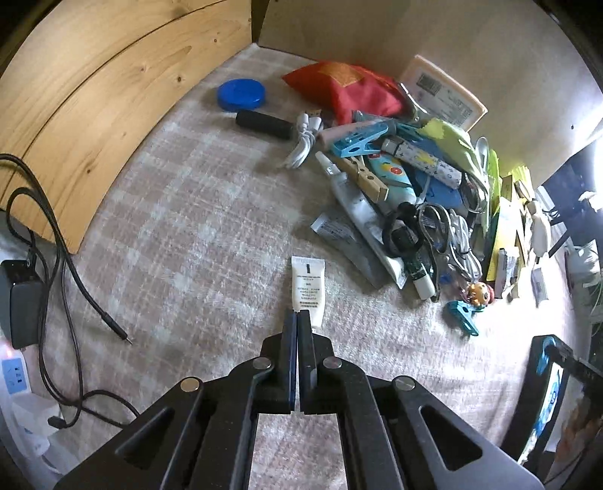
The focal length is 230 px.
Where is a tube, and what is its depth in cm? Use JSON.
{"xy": [308, 288], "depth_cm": 13.1}
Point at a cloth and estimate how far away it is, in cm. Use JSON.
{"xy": [188, 245], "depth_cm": 12.2}
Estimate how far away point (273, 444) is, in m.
0.097
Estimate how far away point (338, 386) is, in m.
0.067
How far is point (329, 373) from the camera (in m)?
0.071
